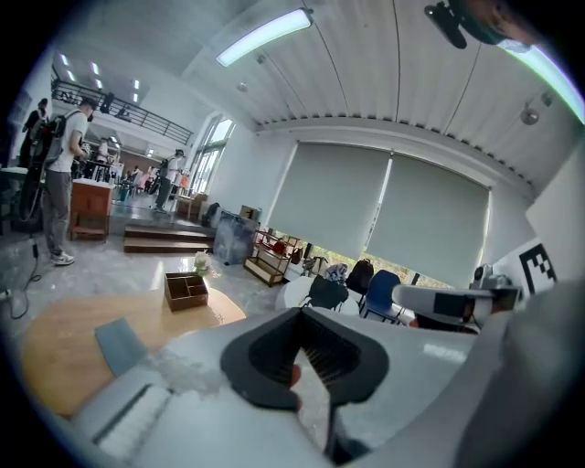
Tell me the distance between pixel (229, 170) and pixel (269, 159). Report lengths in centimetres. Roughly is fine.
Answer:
That's roughly 121 cm.
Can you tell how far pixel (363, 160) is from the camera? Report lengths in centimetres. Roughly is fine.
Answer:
Estimated at 185 cm.
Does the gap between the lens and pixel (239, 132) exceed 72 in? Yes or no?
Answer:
Yes
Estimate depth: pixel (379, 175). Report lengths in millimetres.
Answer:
Around 1742 mm.
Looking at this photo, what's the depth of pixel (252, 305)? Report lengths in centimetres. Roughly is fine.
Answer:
Its depth is about 135 cm.
